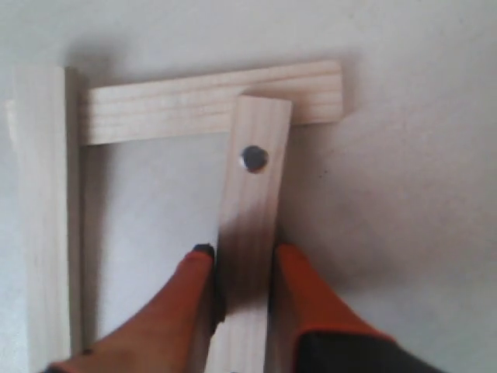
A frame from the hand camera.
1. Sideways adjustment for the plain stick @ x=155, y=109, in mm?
Close to 27mm left.
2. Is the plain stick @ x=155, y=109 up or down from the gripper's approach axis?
It's up in the gripper's frame.
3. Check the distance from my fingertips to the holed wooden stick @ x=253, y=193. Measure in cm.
About 2.9cm straight-line.
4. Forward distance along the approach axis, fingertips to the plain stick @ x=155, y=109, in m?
Still 0.015m.
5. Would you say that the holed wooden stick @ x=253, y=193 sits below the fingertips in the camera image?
No.
